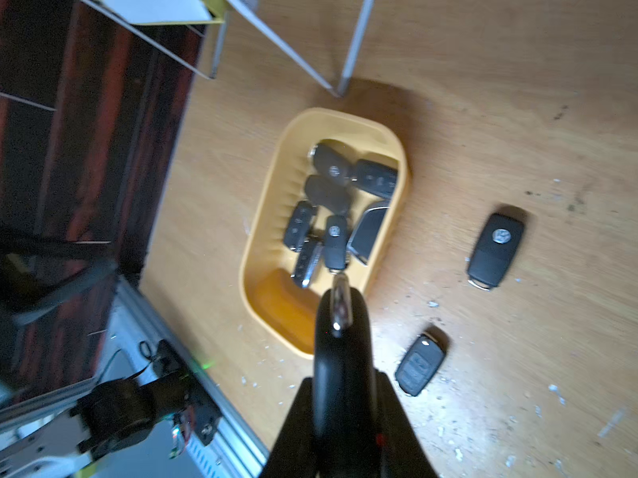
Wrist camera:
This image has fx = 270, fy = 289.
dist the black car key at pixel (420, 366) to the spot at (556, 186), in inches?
8.0 inches.

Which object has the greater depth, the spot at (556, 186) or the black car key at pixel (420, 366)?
The black car key at pixel (420, 366).

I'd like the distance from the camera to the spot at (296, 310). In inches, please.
14.3 inches.

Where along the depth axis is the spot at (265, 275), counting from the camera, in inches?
14.7 inches.

